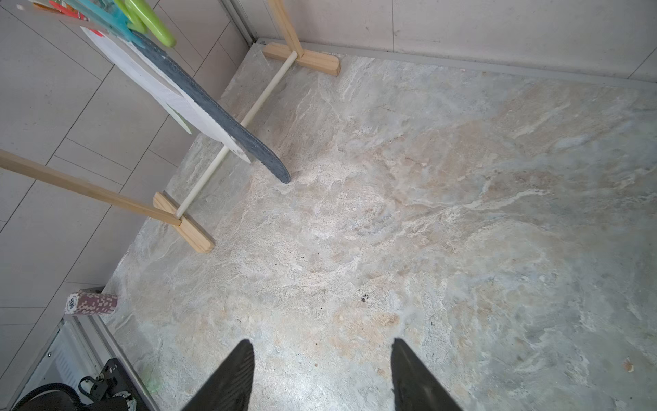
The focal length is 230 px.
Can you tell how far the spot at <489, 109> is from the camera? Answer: 34.8 cm
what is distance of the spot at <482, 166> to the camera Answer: 32.8 cm
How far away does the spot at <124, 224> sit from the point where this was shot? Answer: 57.6 cm
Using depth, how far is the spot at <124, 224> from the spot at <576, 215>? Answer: 85.3 cm
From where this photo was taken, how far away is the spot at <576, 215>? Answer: 27.6 cm
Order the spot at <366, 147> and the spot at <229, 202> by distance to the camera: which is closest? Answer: the spot at <366, 147>
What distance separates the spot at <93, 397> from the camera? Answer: 42.2 cm
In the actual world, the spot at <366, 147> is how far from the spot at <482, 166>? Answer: 17.5 cm
